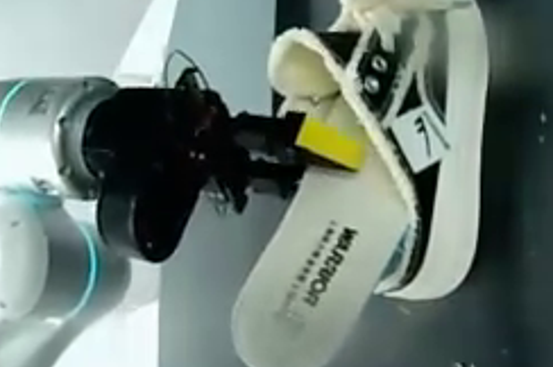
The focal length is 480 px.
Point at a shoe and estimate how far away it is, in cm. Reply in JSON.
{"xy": [406, 48], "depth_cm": 27.9}
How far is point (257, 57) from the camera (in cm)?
55.2
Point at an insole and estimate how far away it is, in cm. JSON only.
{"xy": [316, 277], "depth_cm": 25.7}
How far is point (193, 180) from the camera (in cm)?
30.2
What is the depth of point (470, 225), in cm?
28.1
